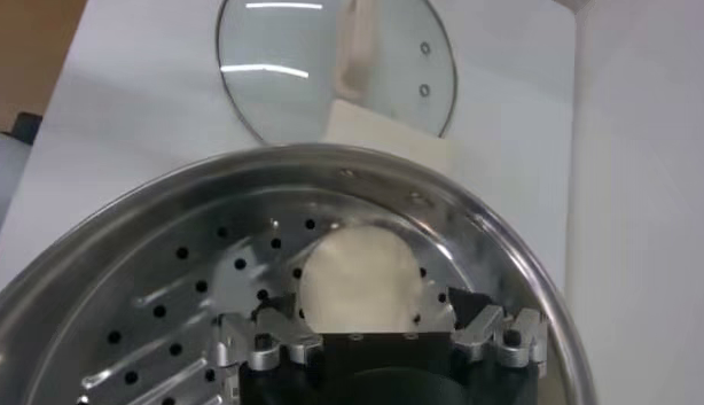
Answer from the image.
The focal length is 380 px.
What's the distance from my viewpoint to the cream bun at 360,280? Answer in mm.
229 millimetres.
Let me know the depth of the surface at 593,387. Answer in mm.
207 millimetres.
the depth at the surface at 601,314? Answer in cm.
43.6 centimetres.
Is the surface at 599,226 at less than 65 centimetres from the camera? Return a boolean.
True
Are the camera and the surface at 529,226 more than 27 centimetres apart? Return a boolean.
True
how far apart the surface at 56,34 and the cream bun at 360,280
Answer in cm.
113.4 centimetres.
